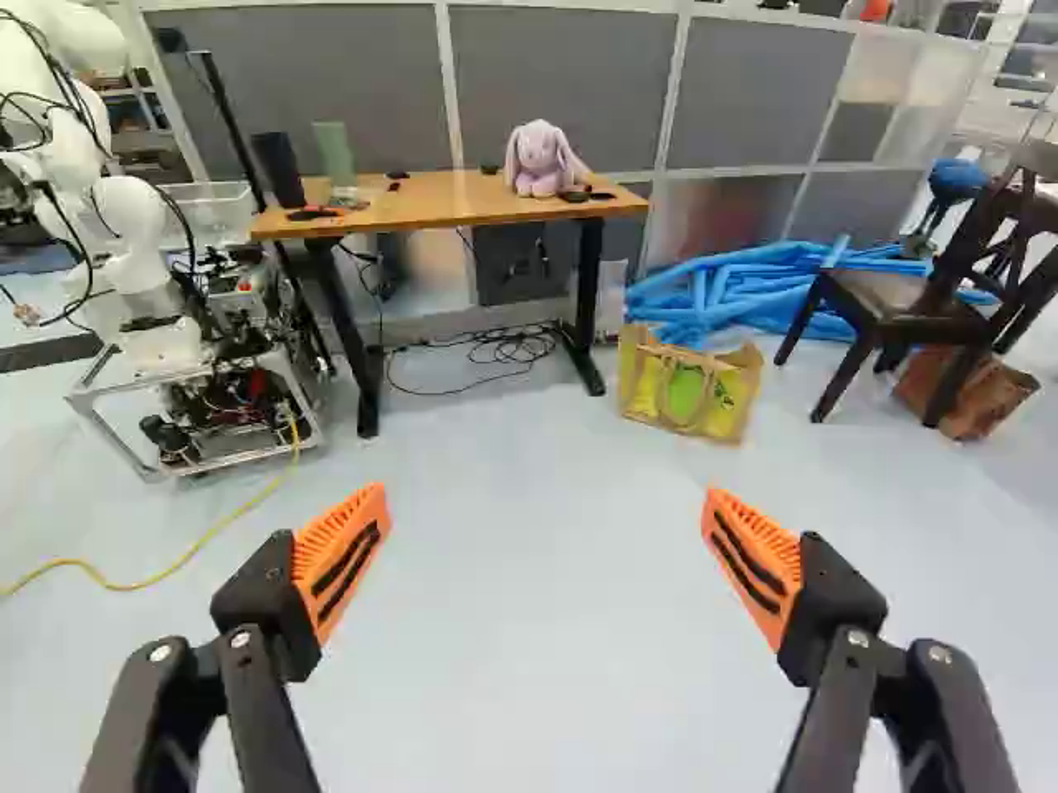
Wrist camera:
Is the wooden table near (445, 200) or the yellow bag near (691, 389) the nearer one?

The wooden table is in front.

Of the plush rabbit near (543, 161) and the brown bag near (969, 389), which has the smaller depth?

I'd say the plush rabbit.

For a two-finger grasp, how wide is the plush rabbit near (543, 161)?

About 21 cm across.

